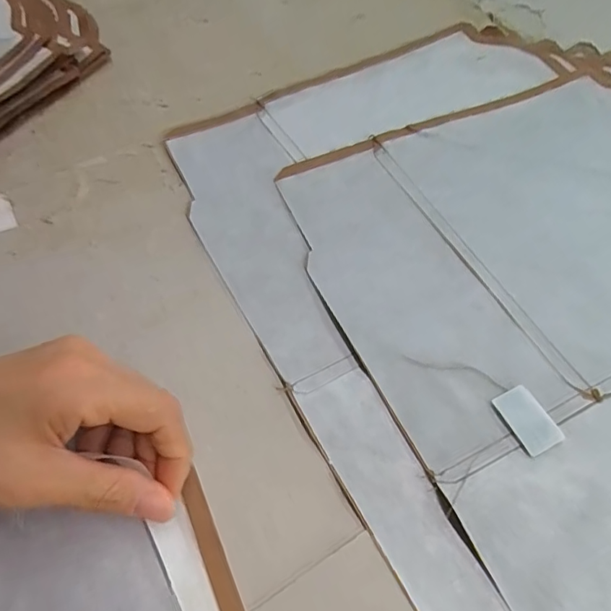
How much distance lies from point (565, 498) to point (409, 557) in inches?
2.98

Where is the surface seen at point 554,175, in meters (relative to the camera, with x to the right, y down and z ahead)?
(0.169, -0.088, 0.345)

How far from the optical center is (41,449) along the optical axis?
19.6 centimetres

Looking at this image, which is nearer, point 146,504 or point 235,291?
point 146,504

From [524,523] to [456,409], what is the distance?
0.06 metres

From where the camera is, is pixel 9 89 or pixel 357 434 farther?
pixel 9 89

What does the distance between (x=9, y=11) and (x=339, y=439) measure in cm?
43.8

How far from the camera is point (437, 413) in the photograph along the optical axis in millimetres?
257

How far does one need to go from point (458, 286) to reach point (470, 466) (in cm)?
10.1

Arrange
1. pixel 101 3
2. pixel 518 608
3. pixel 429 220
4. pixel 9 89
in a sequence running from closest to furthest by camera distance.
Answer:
1. pixel 518 608
2. pixel 429 220
3. pixel 9 89
4. pixel 101 3

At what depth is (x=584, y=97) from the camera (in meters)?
0.39

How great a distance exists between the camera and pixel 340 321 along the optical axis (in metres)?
0.29

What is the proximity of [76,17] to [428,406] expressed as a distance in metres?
0.44

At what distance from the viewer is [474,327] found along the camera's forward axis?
277mm

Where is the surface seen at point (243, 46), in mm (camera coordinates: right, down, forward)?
(-55, -227, 444)

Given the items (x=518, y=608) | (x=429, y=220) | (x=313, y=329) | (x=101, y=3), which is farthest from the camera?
(x=101, y=3)

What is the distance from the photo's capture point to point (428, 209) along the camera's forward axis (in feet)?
1.08

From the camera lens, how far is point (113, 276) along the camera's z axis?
30.7 centimetres

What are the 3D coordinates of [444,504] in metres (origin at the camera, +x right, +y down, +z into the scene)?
(0.066, 0.094, 0.239)

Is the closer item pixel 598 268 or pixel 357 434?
pixel 357 434

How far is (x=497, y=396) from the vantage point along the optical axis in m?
0.26

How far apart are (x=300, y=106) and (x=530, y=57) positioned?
19.8 centimetres

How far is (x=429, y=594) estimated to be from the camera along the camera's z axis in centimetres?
22.3
